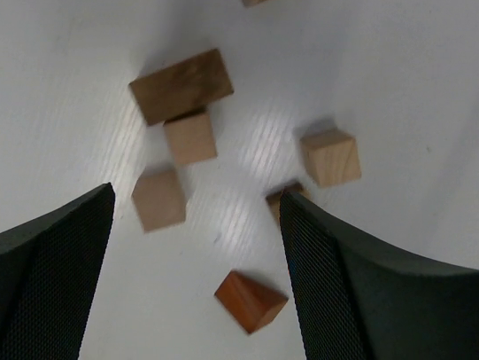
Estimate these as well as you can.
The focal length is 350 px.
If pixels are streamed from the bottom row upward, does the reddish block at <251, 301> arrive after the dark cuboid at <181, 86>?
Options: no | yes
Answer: no
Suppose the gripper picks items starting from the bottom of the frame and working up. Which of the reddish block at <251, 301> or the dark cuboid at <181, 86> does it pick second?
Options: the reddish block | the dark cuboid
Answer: the dark cuboid
